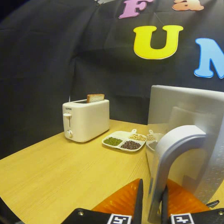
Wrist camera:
I'd like the distance from the camera to the wooden table seen at (x=58, y=179). A rough figure will do. Spell it out.
Twenty-nine centimetres

Tell me the distance from the viewpoint to the white toaster seen at (x=86, y=119). A rough figure will do. Spell it out.
Forty-nine centimetres

Could you estimate how far point (x=172, y=203) is from the camera? A rough figure will do. Spell it out.
Seven centimetres

How far off is point (x=133, y=197) from whoever took this picture? A rough figure will do. Spell it out.
Nine centimetres

Looking at this photo, what's the depth of point (x=50, y=76)? A rough figure will do. Spell it out.
Seventy-eight centimetres

